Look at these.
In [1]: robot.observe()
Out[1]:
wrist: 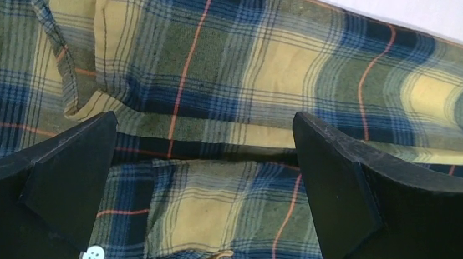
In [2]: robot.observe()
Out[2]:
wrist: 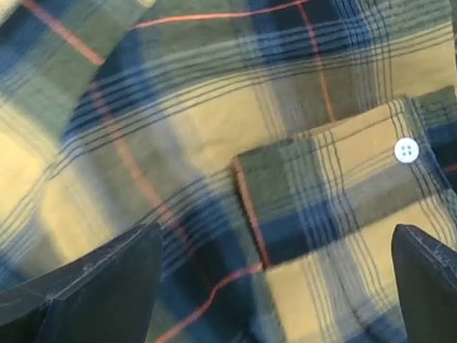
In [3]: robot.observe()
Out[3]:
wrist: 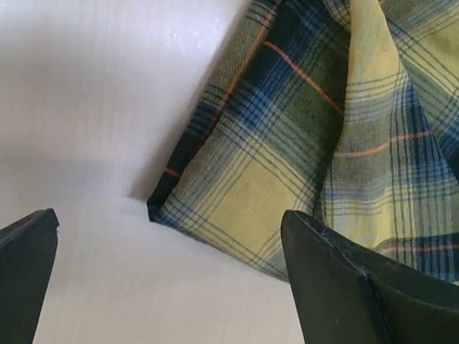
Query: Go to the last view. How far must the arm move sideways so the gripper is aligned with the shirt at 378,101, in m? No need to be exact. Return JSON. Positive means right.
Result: {"right_m": 0.09}
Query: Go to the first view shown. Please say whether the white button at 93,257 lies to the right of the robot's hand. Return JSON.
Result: {"estimate": false}
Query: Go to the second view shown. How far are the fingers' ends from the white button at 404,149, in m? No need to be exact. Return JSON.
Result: {"estimate_m": 0.11}
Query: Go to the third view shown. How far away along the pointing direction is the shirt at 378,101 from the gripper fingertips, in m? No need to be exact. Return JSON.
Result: {"estimate_m": 0.06}
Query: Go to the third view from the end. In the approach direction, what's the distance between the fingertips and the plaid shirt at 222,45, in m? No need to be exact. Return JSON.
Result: {"estimate_m": 0.07}
